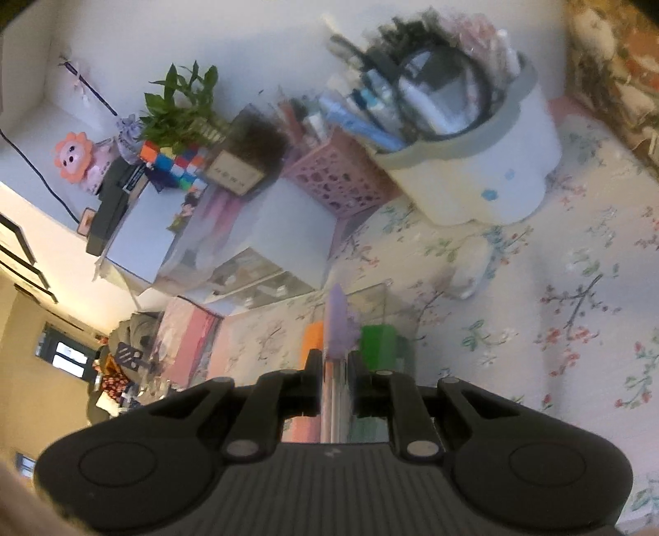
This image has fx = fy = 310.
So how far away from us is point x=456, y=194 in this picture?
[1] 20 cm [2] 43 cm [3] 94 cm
1
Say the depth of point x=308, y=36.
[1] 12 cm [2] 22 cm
2
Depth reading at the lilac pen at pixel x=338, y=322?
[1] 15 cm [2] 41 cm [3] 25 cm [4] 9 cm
1
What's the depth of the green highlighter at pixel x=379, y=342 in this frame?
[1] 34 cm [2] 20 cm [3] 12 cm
2
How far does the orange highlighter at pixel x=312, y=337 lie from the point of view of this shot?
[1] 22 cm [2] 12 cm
1
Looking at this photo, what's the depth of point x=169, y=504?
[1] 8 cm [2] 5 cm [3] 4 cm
3
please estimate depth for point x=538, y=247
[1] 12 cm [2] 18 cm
2
